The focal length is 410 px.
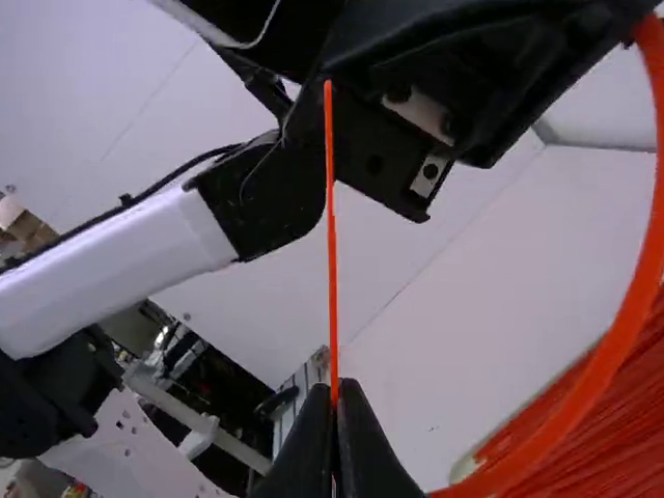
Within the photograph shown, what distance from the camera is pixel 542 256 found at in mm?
605

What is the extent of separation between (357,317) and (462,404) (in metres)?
0.36

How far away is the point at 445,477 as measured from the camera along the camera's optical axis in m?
0.47

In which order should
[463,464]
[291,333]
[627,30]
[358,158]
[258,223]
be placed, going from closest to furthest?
[627,30], [358,158], [258,223], [463,464], [291,333]

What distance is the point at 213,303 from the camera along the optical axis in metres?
0.83

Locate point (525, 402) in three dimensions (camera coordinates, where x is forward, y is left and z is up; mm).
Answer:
(459, -218, -169)

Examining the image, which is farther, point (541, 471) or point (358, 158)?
point (541, 471)

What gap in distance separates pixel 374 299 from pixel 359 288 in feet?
0.13

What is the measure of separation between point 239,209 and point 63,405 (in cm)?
20.8

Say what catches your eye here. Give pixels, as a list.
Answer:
- tie [624,341]

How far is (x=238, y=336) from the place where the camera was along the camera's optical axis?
0.86 meters

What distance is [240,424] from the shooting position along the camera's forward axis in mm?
1954

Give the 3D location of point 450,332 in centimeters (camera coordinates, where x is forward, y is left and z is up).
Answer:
(64.8, -18.7, -12.5)

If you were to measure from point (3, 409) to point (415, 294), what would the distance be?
658 mm

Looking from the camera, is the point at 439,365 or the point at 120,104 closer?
the point at 439,365

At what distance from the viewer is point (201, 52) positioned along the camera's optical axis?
689 mm

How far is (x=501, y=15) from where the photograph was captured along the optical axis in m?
0.07

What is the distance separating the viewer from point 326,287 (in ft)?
2.77
